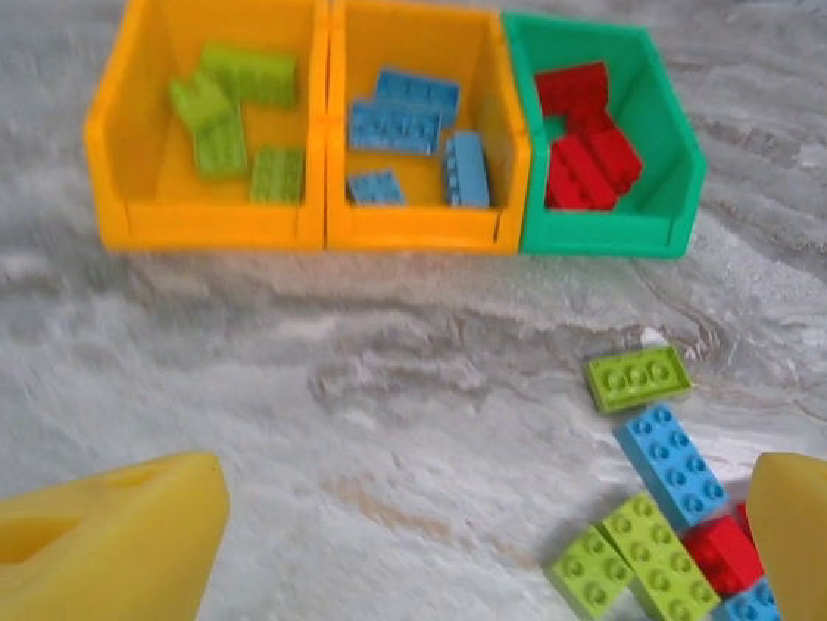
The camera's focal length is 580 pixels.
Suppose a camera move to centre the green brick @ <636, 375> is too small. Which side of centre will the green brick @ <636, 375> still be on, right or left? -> Right.
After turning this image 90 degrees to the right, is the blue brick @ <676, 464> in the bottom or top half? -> Bottom.
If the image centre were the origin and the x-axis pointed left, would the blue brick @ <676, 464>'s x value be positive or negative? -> Negative.
